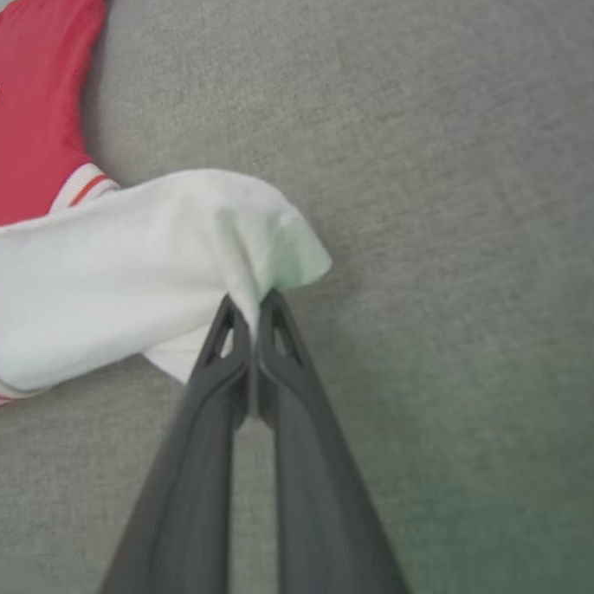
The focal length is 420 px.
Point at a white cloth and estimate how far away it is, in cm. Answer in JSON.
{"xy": [93, 283], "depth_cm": 12.6}
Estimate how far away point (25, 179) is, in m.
0.188
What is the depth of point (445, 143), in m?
0.121
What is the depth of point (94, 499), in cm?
13.0
